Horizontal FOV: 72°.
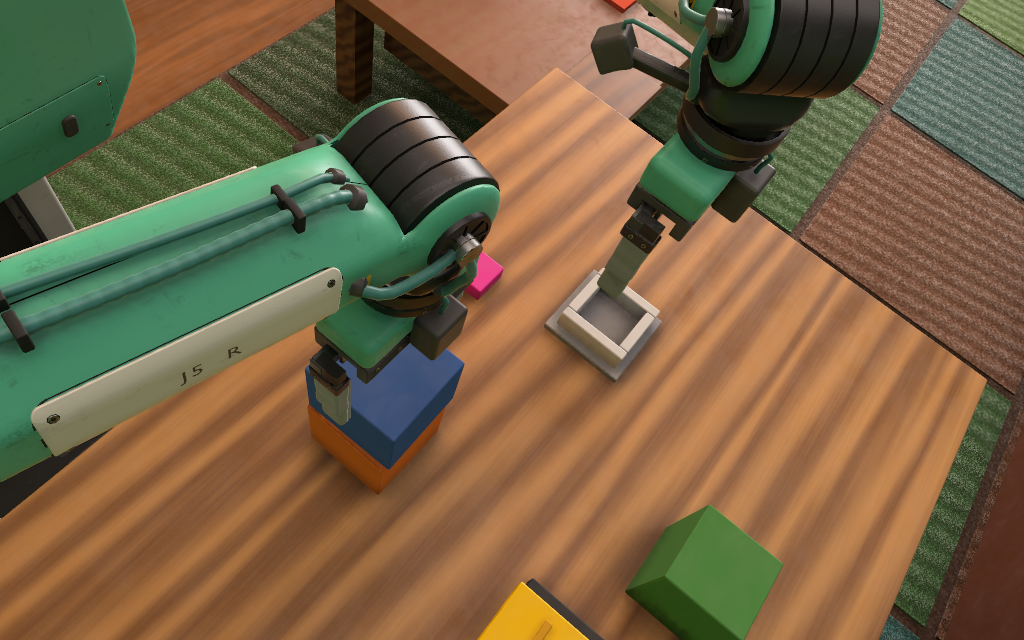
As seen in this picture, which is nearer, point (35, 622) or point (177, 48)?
point (35, 622)

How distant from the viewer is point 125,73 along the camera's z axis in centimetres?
66.6

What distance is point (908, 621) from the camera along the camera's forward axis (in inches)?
64.40

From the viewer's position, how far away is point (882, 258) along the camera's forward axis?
2138mm

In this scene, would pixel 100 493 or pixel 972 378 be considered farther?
pixel 972 378

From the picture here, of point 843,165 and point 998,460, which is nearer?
point 998,460

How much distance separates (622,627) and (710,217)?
0.566 metres

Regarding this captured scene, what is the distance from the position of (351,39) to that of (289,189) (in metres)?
1.676

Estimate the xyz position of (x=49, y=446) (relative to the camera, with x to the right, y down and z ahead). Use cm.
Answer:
(-17.2, 4.7, 26.4)

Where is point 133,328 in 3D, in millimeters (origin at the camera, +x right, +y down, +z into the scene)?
(-142, 3, 266)

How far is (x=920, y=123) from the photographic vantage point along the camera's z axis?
247.3 cm

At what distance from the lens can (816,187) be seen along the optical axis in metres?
2.222

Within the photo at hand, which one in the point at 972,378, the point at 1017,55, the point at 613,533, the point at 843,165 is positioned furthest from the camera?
the point at 1017,55

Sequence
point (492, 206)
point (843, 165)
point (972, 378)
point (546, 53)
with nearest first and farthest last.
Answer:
1. point (492, 206)
2. point (972, 378)
3. point (546, 53)
4. point (843, 165)

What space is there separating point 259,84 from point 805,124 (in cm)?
171.4

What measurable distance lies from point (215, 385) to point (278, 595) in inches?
9.00

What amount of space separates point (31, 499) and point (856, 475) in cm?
89.4

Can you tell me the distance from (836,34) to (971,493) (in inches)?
73.22

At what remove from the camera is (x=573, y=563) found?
2.447ft

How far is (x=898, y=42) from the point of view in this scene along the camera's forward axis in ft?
8.761

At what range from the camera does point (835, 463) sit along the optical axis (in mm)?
865

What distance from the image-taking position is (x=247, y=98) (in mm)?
1946

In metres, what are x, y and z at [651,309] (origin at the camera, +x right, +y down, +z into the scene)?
(0.171, -0.013, 0.869)
